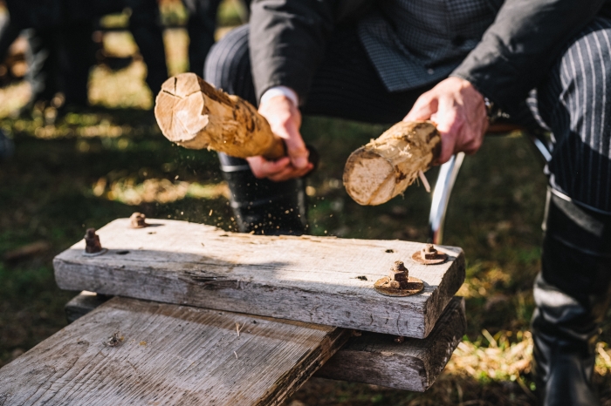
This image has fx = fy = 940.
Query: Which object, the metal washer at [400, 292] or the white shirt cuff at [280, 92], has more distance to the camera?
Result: the white shirt cuff
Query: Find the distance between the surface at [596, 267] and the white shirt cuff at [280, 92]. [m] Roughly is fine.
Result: 0.5 meters
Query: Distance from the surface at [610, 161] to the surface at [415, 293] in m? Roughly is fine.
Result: 0.3 meters
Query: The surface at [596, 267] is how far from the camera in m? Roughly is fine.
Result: 1.3 meters
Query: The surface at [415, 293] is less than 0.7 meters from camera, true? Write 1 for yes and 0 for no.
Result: 0
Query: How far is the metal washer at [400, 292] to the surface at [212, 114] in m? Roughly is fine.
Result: 0.3 meters
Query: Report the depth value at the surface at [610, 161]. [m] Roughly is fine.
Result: 1.2 meters
